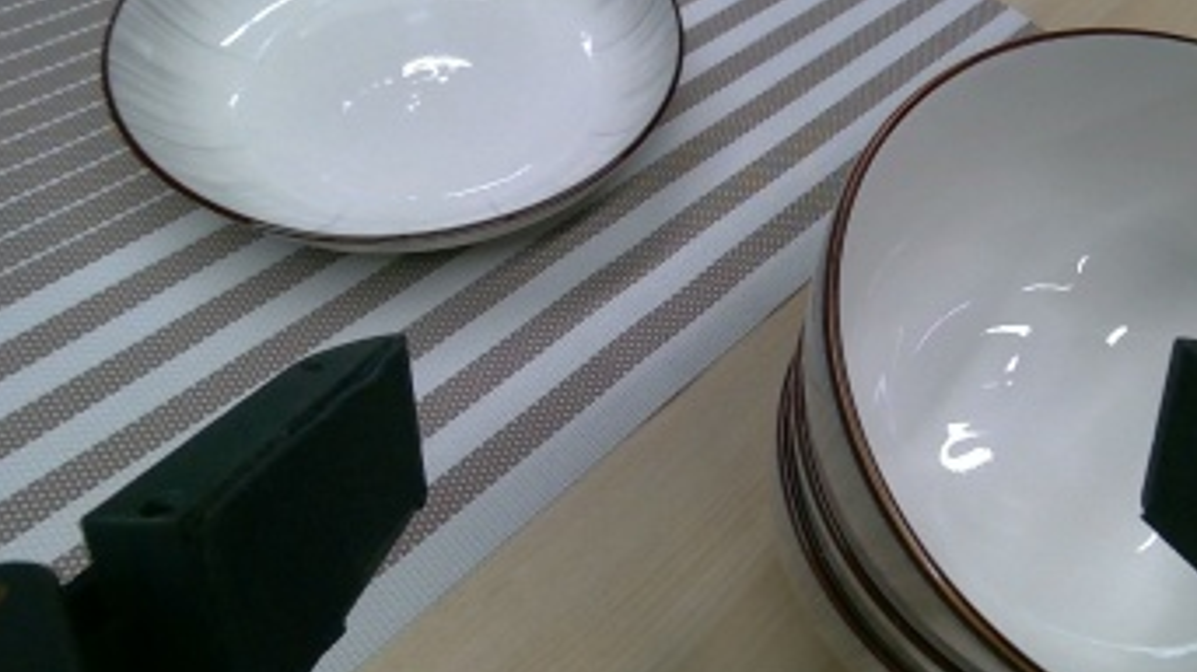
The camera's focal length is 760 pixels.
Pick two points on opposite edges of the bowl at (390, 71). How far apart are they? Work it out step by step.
Physical size: about 17.3 cm
Edge pixels: (106, 78), (677, 78)
Apparent size = 677 - 106 = 571 px
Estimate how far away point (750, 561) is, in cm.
20.7
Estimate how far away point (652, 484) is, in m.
0.21
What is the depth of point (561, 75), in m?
0.28
